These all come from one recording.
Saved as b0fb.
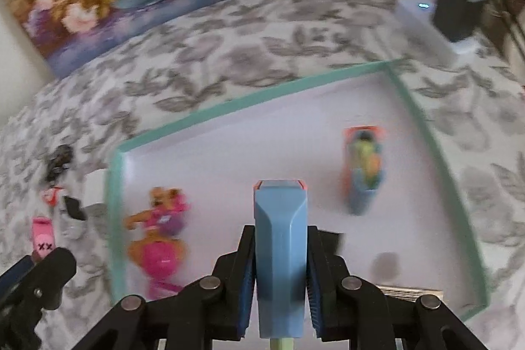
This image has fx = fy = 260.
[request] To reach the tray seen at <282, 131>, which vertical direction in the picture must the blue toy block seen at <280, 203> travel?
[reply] up
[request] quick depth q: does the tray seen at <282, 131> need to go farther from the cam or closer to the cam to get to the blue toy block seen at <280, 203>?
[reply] closer
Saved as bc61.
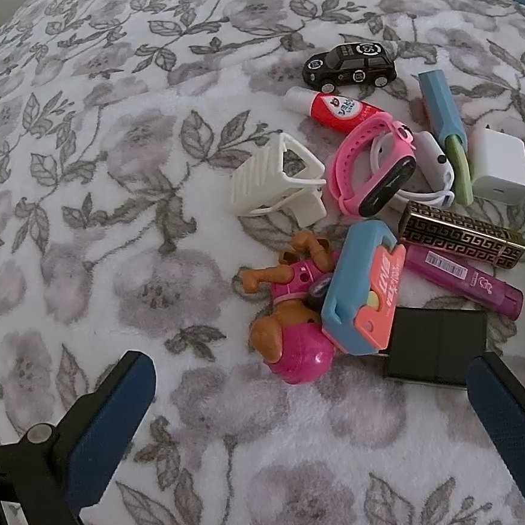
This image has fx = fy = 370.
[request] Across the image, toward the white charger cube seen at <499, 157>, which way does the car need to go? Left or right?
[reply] right
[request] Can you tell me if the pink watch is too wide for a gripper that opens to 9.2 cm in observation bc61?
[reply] nope
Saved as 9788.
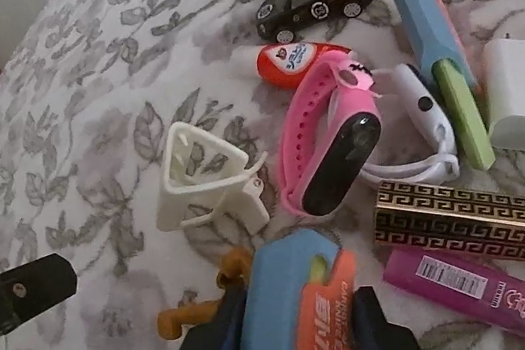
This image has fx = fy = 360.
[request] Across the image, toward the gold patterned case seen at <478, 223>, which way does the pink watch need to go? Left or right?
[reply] right
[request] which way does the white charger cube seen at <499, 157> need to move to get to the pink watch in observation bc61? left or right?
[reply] left
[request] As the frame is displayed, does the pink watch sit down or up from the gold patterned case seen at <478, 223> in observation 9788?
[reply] up
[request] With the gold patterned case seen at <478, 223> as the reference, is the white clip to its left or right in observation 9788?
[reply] left
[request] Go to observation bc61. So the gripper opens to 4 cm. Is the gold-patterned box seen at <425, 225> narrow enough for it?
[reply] yep
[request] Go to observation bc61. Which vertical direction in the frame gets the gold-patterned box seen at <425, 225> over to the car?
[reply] up
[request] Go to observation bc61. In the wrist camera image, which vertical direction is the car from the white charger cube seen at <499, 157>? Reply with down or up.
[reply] up
